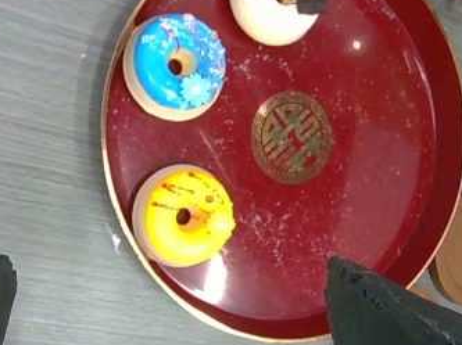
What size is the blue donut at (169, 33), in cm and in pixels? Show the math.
True size ≈ 6.0 cm
Opposite edges: (179, 14), (179, 108)
Size in pixels = 108 - 14 = 94 px
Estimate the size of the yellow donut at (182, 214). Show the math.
True size ≈ 6.7 cm
Opposite edges: (138, 242), (225, 190)
Size in pixels = √((225 - 138)² + (242 - 190)²) = 101 px
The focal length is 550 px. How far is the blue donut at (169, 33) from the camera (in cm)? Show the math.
Depth = focal length · true size / size in pixels = 550 · 6.0 / 94 = 35.1 cm
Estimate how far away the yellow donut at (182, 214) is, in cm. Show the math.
Depth = focal length · true size / size in pixels = 550 · 6.7 / 101 = 36.5 cm
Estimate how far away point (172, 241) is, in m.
0.356
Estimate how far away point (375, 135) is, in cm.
43.8
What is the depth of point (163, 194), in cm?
35.1
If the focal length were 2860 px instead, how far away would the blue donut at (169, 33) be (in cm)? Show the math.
Depth = focal length · true size / size in pixels = 2860 · 6.0 / 94 = 182.6 cm
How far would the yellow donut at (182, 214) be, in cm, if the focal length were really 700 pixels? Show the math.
Depth = focal length · true size / size in pixels = 700 · 6.7 / 101 = 46.4 cm
